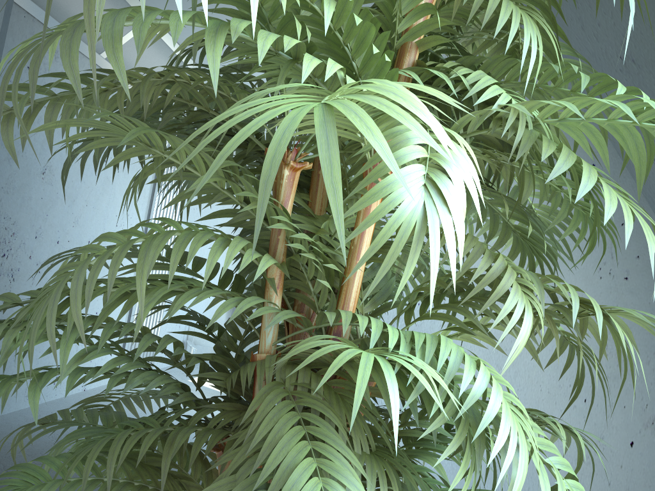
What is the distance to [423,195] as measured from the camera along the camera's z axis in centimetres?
43

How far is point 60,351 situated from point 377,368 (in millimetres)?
351

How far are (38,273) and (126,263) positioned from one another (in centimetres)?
33

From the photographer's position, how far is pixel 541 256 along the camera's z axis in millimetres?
836

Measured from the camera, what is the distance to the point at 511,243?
113 centimetres

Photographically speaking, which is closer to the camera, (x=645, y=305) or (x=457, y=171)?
(x=457, y=171)

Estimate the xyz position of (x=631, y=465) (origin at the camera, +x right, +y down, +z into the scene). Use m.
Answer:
(0.89, 0.64, 1.66)

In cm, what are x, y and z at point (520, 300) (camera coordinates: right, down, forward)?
(21, 6, 61)

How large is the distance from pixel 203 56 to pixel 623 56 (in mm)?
1149

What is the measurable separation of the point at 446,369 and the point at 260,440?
232mm

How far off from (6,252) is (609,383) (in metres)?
2.04

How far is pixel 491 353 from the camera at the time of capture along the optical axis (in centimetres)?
174

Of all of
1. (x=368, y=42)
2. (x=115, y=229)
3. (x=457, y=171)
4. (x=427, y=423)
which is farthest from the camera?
(x=115, y=229)

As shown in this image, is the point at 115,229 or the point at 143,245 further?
the point at 115,229

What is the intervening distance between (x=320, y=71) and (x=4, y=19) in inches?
78.9

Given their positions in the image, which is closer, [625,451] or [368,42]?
[368,42]

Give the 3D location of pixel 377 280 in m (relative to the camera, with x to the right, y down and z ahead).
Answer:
(0.04, 0.03, 0.42)

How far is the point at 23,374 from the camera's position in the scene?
2.15ft

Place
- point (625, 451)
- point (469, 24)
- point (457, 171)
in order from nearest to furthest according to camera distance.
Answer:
point (457, 171)
point (469, 24)
point (625, 451)

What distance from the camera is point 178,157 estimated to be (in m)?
0.68

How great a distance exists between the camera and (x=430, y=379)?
57 cm

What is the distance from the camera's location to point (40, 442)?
1.92 metres

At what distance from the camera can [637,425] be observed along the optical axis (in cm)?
167
